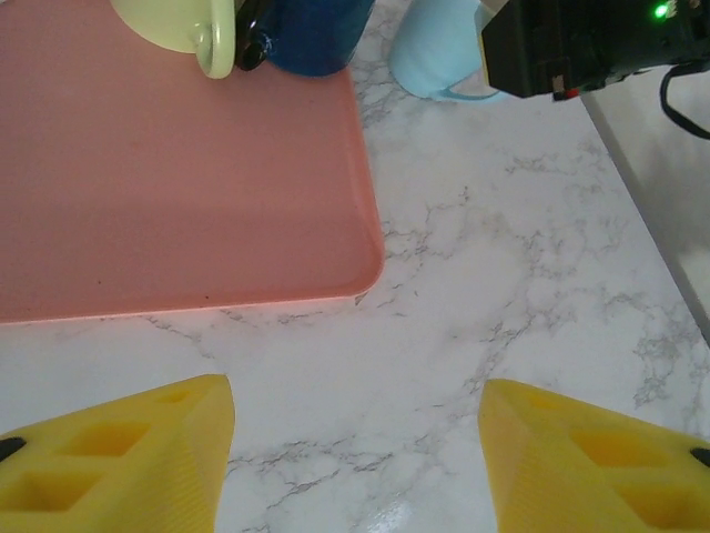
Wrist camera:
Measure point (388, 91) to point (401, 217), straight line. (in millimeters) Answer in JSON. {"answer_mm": 119}
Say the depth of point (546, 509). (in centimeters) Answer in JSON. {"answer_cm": 6.5}
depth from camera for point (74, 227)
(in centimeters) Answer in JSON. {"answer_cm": 23.1}
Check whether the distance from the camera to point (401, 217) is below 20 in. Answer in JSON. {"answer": true}
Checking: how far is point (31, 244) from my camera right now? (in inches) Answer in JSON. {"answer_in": 8.6}
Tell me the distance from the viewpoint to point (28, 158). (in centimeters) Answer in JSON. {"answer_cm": 23.0}
